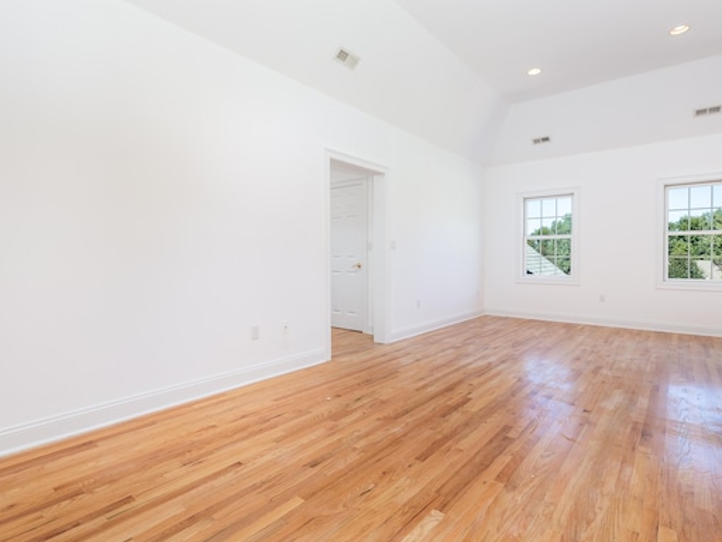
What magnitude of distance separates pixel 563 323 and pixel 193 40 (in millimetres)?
5898

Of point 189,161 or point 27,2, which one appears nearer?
point 27,2

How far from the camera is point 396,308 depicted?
477 cm

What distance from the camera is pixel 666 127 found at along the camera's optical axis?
5.00 metres

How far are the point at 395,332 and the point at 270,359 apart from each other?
6.04 feet

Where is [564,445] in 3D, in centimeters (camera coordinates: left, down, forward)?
(-113, 96, 201)

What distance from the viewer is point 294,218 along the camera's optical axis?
352cm

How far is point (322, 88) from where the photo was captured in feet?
12.2

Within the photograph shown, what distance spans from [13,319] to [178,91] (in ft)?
5.73

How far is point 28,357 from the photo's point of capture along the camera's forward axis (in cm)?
220

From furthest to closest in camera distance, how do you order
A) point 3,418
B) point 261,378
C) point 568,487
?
point 261,378, point 3,418, point 568,487

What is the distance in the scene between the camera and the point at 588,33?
3.70 meters

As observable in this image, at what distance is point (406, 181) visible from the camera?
490 cm

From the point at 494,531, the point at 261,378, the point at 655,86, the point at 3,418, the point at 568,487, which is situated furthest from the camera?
the point at 655,86

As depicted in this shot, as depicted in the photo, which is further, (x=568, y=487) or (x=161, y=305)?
(x=161, y=305)

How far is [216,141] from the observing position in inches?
117

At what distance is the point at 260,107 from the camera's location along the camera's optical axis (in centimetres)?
324

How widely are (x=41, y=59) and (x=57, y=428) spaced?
2066mm

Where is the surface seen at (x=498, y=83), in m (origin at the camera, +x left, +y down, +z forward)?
(-1.84, -2.48, 4.95)

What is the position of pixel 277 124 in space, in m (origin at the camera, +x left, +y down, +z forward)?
(0.72, -1.27, 3.37)

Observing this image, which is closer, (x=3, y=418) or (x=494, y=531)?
(x=494, y=531)

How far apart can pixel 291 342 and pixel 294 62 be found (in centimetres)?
246

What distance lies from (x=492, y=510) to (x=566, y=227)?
5701 millimetres
